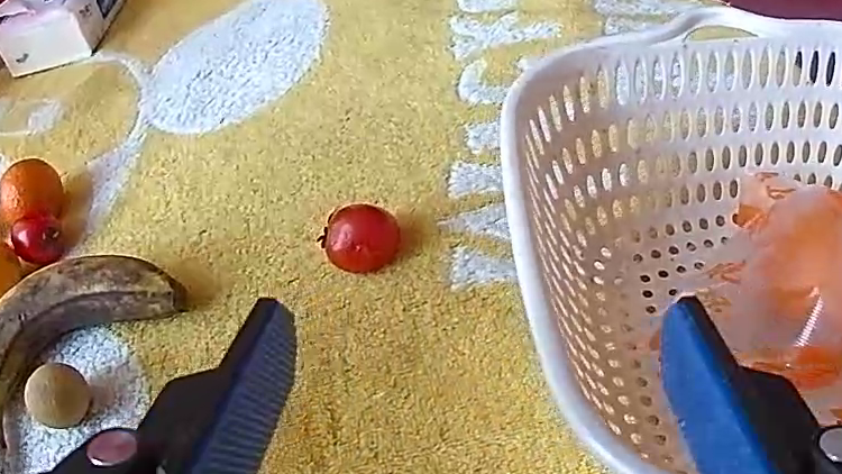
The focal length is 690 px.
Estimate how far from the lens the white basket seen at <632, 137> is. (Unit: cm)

23.6

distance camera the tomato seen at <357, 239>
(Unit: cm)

25.7

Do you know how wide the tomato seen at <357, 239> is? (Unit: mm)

29

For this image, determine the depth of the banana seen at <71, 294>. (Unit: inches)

10.0

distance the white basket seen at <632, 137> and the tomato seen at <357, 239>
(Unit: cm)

10.8

